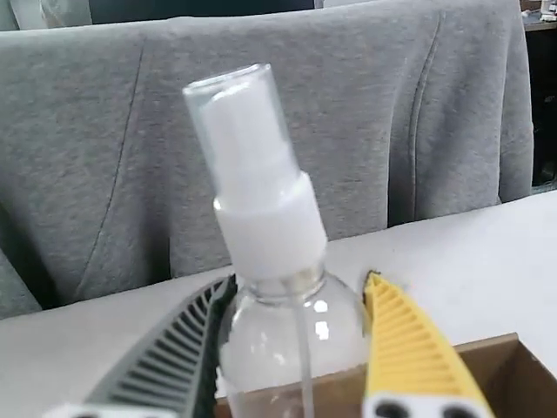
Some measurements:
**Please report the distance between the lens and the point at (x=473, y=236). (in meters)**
The point at (x=473, y=236) sits about 0.379 meters away.

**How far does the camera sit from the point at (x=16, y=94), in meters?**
0.262 meters.

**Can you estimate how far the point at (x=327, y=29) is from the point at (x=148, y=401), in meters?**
About 0.275 meters apart.

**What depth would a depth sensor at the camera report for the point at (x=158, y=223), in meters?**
I'd estimate 0.343 meters.

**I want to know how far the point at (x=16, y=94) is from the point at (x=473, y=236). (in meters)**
Roughly 0.394 meters in a straight line.

